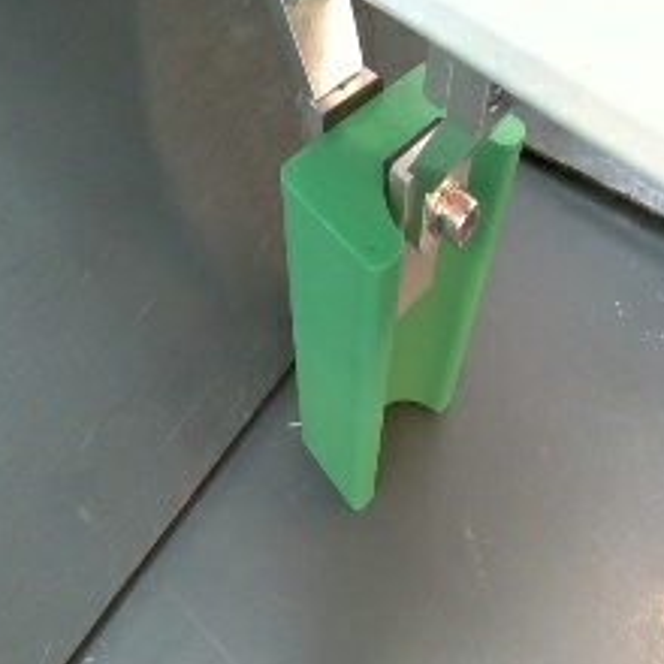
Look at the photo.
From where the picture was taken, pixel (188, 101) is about 0.181 meters away.
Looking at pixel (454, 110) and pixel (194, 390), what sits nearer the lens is pixel (454, 110).
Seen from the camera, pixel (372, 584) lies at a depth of 0.167 meters.
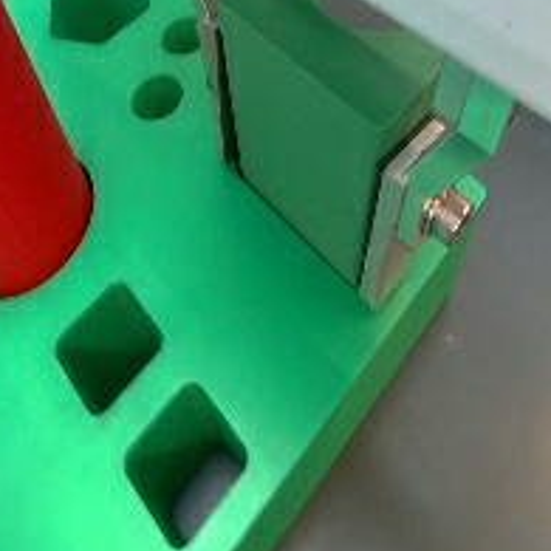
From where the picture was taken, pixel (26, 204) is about 0.129 meters away.
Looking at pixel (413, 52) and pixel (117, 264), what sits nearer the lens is pixel (413, 52).
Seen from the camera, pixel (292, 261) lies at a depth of 0.142 meters.
